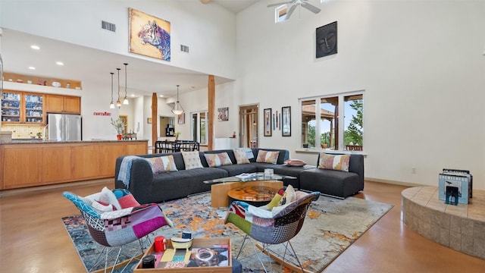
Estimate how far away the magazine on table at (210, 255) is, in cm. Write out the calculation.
Edge pixels: (189, 256), (229, 255)
Real size ≈ 26.0 cm
Apparent size = √((229 − 189)² + (256 − 255)²) = 40 px
Focal length ≈ 230 px
Depth = focal length × real size ÷ apparent size = 230 × 26.0 ÷ 40 = 149.5 cm
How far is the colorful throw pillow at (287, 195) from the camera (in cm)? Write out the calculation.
Edge pixels: (290, 184), (281, 205)
Real size ≈ 20.1 cm
Apparent size = √((290 − 281)² + (205 − 184)²) = 23 px
Depth = focal length × real size ÷ apparent size = 230 × 20.1 ÷ 23 = 201.0 cm
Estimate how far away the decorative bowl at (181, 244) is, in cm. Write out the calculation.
Edge pixels: (170, 240), (192, 240)
Real size ≈ 15.9 cm
Apparent size = 192 − 170 = 22 px
Depth = focal length × real size ÷ apparent size = 230 × 15.9 ÷ 22 = 166.2 cm
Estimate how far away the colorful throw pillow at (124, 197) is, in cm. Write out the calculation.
Edge pixels: (112, 190), (140, 205)
Real size ≈ 31.7 cm
Apparent size = √((140 − 112)² + (205 − 190)²) = 32 px
Depth = focal length × real size ÷ apparent size = 230 × 31.7 ÷ 32 = 227.8 cm
